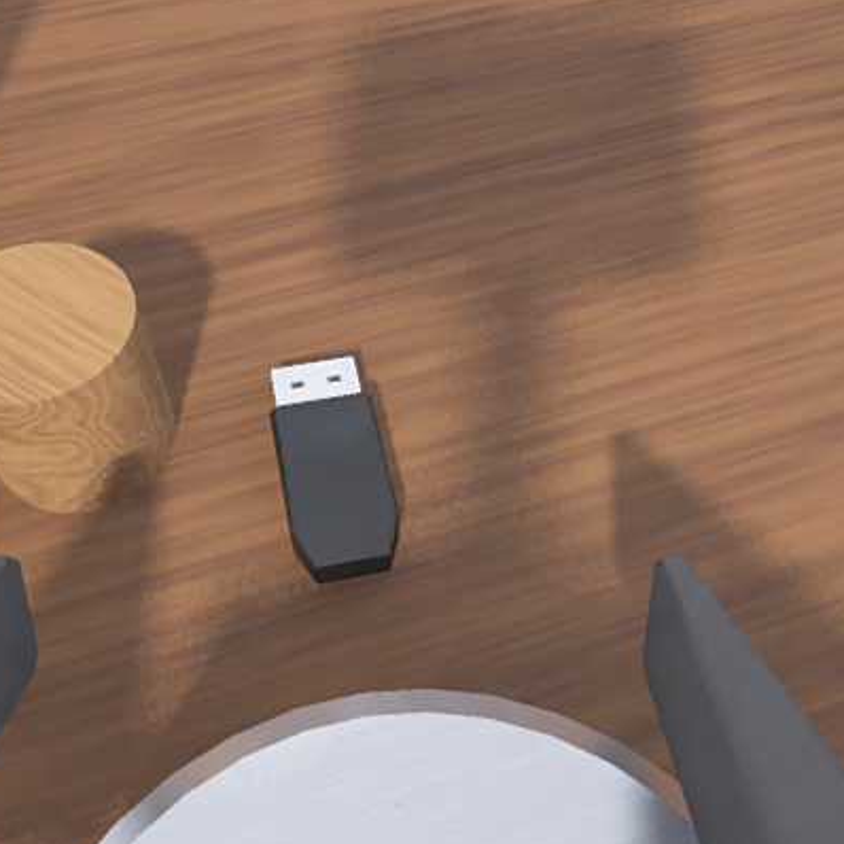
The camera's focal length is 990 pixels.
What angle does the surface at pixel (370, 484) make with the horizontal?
0°
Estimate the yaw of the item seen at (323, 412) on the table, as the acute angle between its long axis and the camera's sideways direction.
78°
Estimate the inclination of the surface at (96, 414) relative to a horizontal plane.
90°
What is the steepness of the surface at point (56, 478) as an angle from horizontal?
90°
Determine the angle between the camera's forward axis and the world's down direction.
35°
